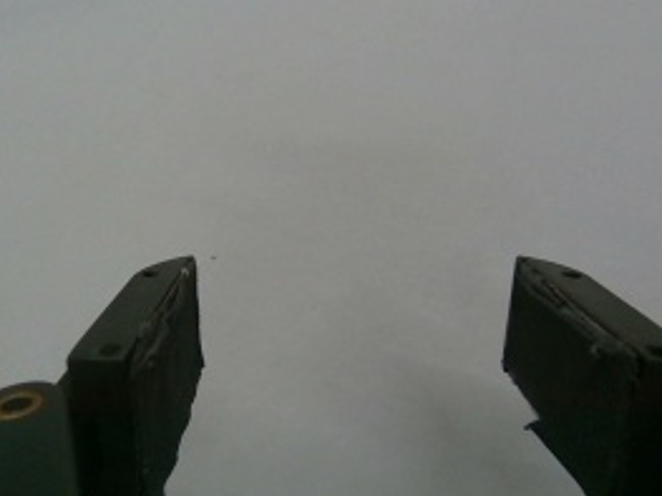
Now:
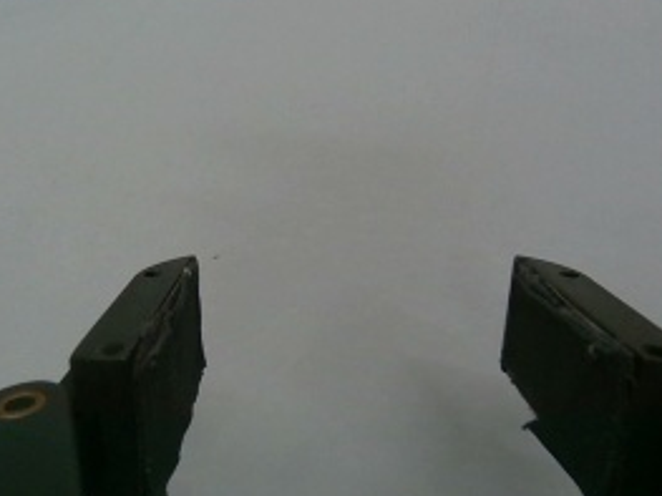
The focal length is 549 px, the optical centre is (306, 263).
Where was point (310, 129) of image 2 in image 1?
[331, 134]
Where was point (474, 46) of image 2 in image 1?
[496, 53]
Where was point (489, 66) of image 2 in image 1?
[510, 74]
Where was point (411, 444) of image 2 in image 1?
[428, 451]
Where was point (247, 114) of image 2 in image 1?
[268, 117]
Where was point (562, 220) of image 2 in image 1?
[582, 230]
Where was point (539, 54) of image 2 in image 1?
[561, 62]
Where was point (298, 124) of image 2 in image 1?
[318, 128]
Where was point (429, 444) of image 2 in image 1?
[445, 451]
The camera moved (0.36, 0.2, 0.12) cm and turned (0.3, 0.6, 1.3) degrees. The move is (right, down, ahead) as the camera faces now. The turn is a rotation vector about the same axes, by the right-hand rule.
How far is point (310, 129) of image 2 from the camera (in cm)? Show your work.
Match in image 1: (331, 134)
Lens distortion: small
With the camera's turn undone = (331, 134) rotated by (-0.3, -0.6, -1.3) degrees = (322, 137)
Parallax in x = 322 - 310 = 12 px
Pixels from centre = 322 - 306 = 16 px
Depth = (focal length × move right - pixels from centre × move ahead) / parallax = (549 × 0.36 - 16 × 0.12) / 12 = (197.64 - 1.92) / 12 = 195.72 / 12 = 16.3 cm
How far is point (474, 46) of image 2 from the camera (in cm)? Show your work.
Match in image 1: (496, 53)
Lens distortion: small
With the camera's turn undone = (496, 53) rotated by (-0.3, -0.6, -1.3) degrees = (484, 53)
Parallax in x = 484 - 474 = 10 px
Pixels from centre = 484 - 306 = 178 px
Depth = (focal length × move right - pixels from centre × move ahead) / parallax = (549 × 0.36 - 178 × 0.12) / 10 = (197.64 - 21.36) / 10 = 176.28 / 10 = 17.6 cm
